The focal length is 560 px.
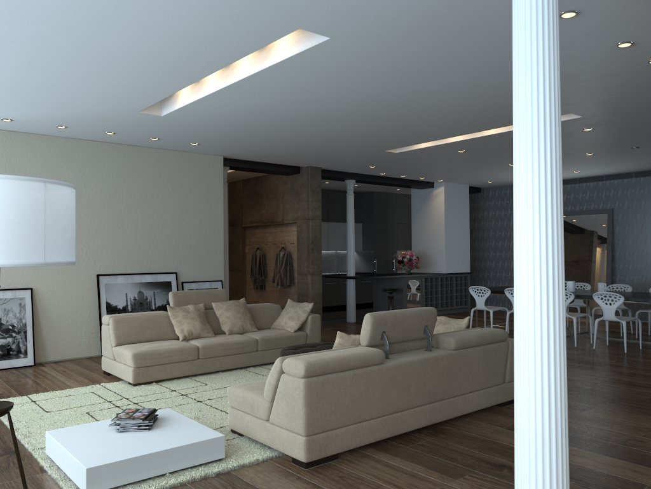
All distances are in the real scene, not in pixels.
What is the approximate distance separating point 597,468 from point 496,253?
10.5 meters

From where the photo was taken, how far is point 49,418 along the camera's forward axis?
4.80m

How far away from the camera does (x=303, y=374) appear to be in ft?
12.0

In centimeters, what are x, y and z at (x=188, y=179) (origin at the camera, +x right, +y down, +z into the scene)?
(-213, -100, 875)

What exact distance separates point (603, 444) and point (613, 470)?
20.5 inches

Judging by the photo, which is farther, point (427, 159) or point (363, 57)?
point (427, 159)

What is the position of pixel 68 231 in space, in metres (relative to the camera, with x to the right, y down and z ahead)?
(-1.15, -0.06, 2.53)

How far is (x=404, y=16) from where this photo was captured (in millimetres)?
3803

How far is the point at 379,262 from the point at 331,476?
1116 centimetres

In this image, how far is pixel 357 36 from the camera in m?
4.16

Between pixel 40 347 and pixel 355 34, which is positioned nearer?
pixel 355 34

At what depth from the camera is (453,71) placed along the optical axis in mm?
4975

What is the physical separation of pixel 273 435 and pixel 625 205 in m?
10.2

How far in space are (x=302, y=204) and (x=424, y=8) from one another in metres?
6.89

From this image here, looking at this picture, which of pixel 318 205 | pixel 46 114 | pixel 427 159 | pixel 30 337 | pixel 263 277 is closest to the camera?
pixel 46 114

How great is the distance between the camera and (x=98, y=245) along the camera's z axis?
7.87 metres

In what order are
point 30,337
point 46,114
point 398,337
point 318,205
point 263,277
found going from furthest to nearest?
point 263,277 > point 318,205 > point 30,337 > point 46,114 > point 398,337

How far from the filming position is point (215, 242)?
29.6 ft

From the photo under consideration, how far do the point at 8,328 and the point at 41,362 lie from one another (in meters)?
0.65

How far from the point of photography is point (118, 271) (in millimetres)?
8030

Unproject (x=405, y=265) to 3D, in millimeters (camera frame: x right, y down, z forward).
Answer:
(1761, 466, 12343)

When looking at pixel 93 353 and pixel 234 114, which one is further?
pixel 93 353

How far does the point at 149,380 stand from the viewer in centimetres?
602
